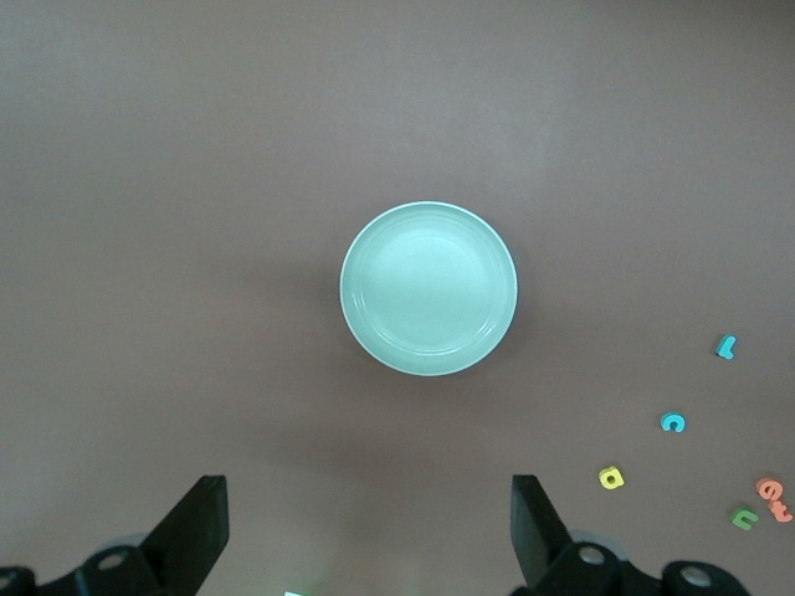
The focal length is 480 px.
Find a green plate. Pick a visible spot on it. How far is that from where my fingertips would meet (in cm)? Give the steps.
Where the fingertips would meet: at (371, 485), depth ≈ 16.4 cm
Green plate: at (429, 273), depth ≈ 54.9 cm
Forward = object depth − fingertip depth = 54.9 − 16.4 = 38.5 cm
Right of the fingertips ≈ 4.2 cm
Down from the fingertips ≈ -9.6 cm
Distance = √(forward² + right² + down²) = √(38.5² + 4.2² + (-9.6)²) = 39.9 cm
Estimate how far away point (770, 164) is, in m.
0.500
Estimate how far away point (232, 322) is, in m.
0.588
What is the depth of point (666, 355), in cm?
55.2
